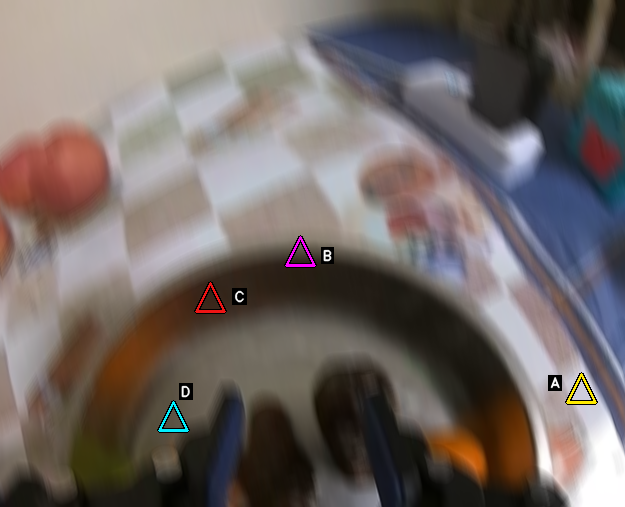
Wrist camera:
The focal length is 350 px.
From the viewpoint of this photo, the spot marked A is 144 millimetres away.
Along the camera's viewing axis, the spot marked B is 170 millimetres out.
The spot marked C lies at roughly 174 millimetres from the camera.
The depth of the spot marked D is 161 millimetres.
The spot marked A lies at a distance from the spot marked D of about 228 millimetres.
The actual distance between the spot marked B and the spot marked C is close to 52 millimetres.
